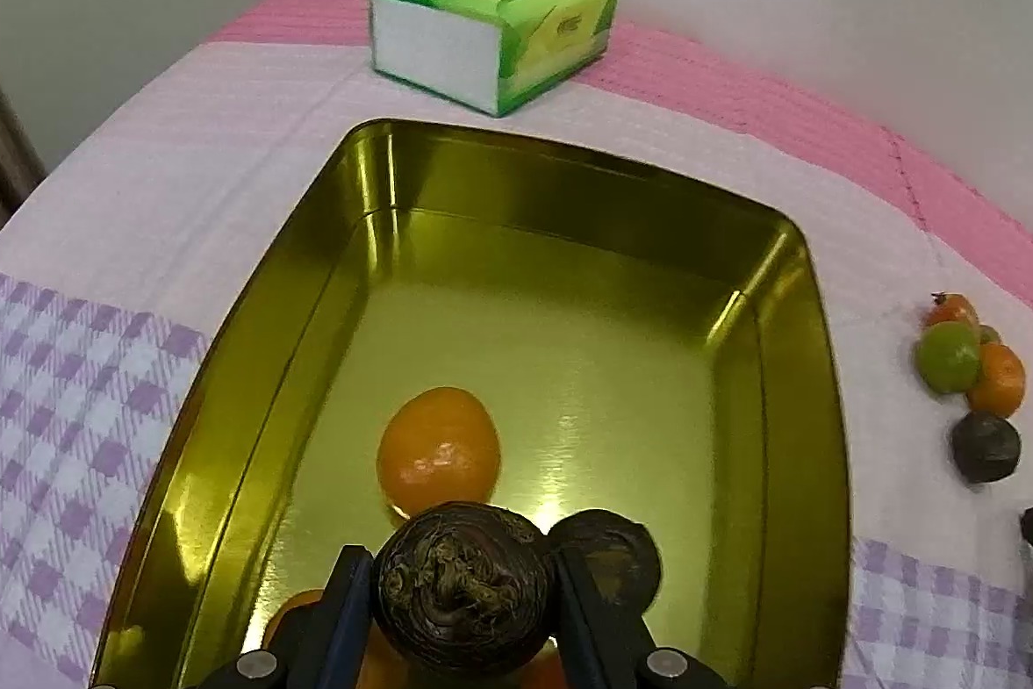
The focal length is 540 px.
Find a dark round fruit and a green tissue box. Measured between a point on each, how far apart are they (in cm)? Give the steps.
Dark round fruit: at (463, 584), depth ≈ 10.0 cm
Green tissue box: at (488, 33), depth ≈ 21.5 cm
Offset across the image ≈ 22.2 cm
Depth offset = 21.5 − 10.0 = 11.5 cm
Total distance = √(offset across the image² + depth offset²) = √(22.2² + 11.5²) = 25.0 cm
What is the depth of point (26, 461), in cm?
16.4
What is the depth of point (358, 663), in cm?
9.4
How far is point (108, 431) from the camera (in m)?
0.17
